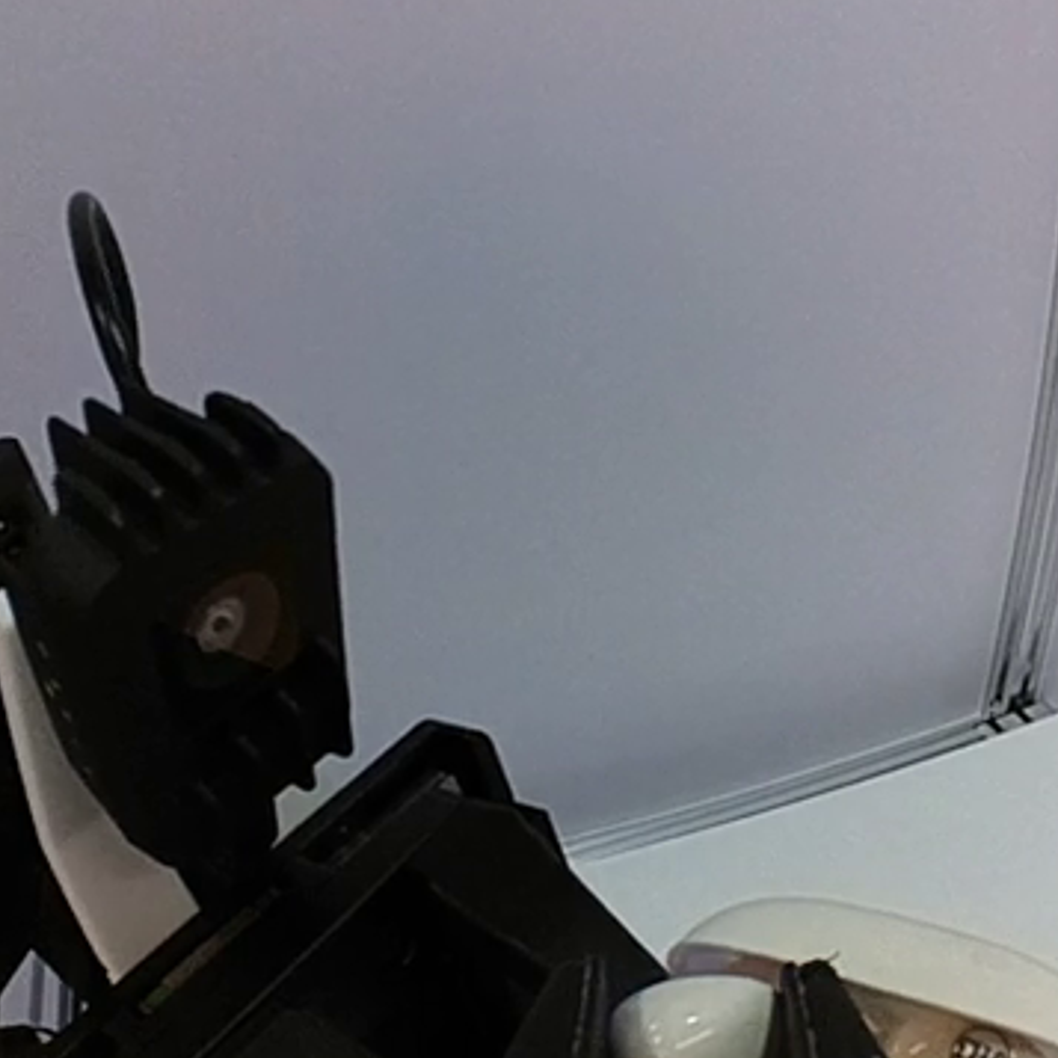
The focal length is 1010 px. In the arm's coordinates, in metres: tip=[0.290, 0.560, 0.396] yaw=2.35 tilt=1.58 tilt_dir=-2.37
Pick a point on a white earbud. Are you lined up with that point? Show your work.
White earbud: pixel (691, 1041)
Going straight down, the gripper lands at: (692, 1004)
Offset right in the picture ≈ -0.001 m
Offset up in the picture ≈ -0.005 m
Picture right, in the arm's axes = (cos(yaw), sin(yaw)) = (cos(2.35), sin(2.35)) = (-0.703, 0.711)
Picture up, in the arm's axes = (-sin(yaw), cos(yaw)) = (-0.711, -0.703)
Move = offset right * picture right + offset up * picture up = -0.001 * (-0.703, 0.711) + (-0.005) * (-0.711, -0.703) = (0.004, 0.003) m
Goal = tip + move = (0.290, 0.560) + (0.004, 0.003) = (0.294, 0.563) m
Length of the move = sqrt(0.004^2 + 0.003^2) = 0.005 m
Lined up (within 0.02 m)? 0.005 < 0.02, so yes
